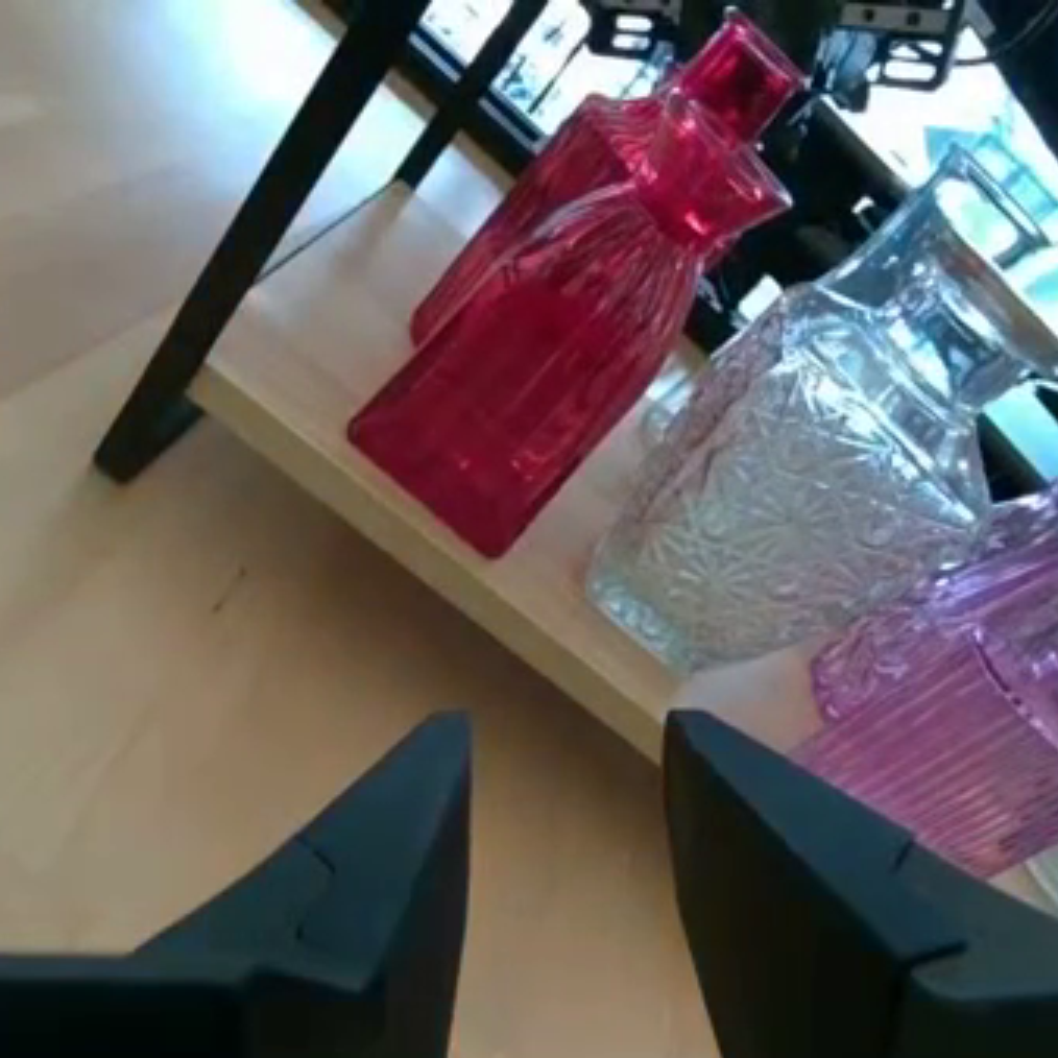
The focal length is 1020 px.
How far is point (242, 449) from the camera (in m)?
0.306
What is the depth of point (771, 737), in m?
0.301
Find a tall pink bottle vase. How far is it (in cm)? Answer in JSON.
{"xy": [978, 752], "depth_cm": 26.4}
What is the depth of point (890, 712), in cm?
27.7
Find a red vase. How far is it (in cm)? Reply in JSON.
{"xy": [533, 364], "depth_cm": 24.3}
